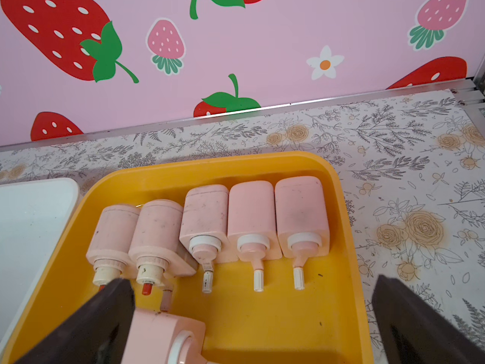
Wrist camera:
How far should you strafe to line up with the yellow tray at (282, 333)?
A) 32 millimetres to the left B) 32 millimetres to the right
B
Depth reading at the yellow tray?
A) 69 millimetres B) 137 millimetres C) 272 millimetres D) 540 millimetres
C
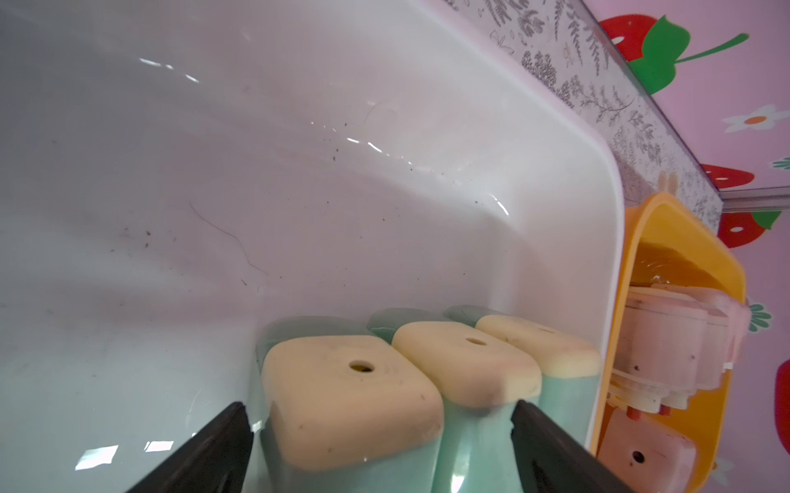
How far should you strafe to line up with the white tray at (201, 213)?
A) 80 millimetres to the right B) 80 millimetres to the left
B
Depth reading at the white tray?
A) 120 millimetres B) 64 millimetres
A
